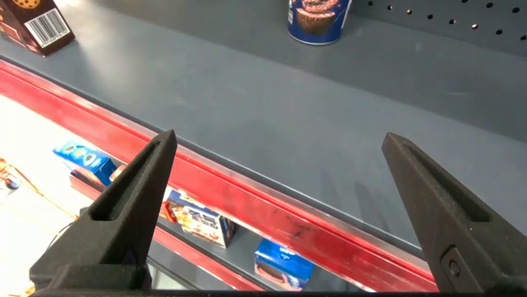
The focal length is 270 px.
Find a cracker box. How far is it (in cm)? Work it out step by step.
Pixel: (282, 267)
Opposite edges: (256, 252), (307, 280)
Size in pixels = √((307 - 256)² + (280 - 252)²) = 58 px
True size ≈ 9.4 cm
Distance from the camera = focal length · true size / size in pixels = 270 · 9.4 / 58 = 43.8 cm
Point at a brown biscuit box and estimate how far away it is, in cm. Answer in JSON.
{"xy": [34, 25], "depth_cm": 28.2}
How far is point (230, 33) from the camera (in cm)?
34.6
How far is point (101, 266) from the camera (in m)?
0.06
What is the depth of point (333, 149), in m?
0.25
